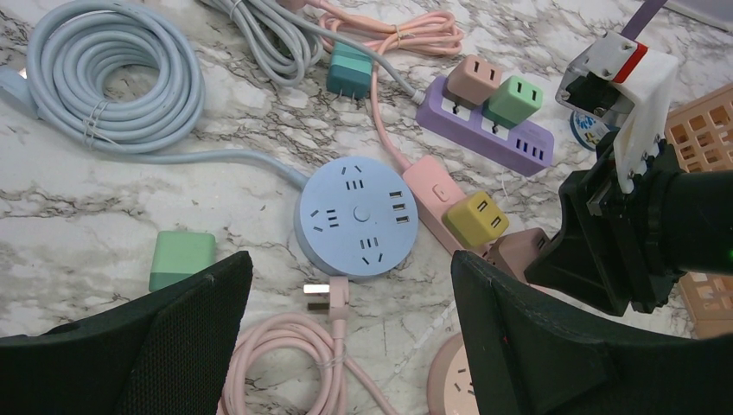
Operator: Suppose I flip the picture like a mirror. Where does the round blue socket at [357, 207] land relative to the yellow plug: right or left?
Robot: right
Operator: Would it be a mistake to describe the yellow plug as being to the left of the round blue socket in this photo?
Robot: yes
